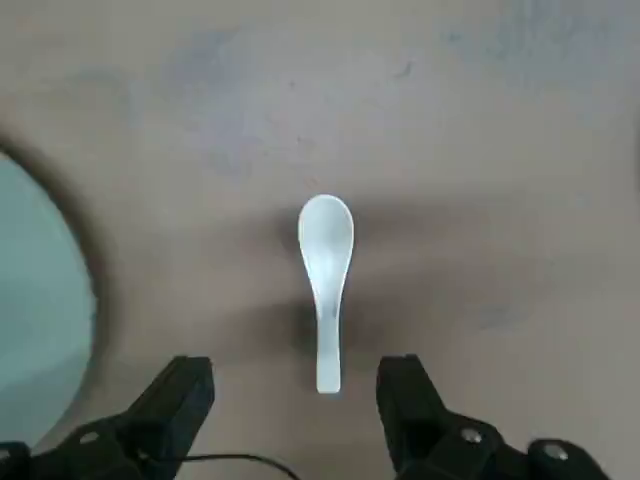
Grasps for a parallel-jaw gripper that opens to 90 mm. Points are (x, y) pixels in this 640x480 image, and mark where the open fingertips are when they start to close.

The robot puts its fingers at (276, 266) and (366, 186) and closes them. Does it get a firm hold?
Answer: Yes

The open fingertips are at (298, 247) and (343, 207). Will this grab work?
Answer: No

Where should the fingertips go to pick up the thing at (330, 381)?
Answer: [[277, 261], [366, 295]]

